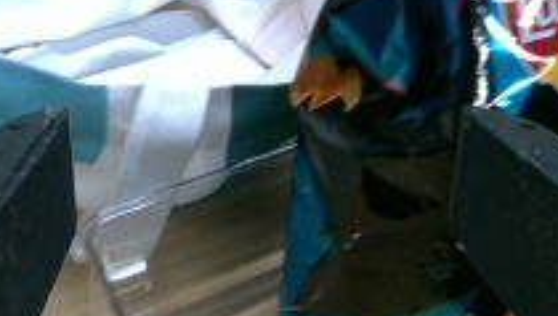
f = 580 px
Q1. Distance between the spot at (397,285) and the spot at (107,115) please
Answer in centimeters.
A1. about 10.9cm

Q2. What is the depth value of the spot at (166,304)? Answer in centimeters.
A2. about 25.5cm

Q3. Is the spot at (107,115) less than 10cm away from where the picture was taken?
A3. no

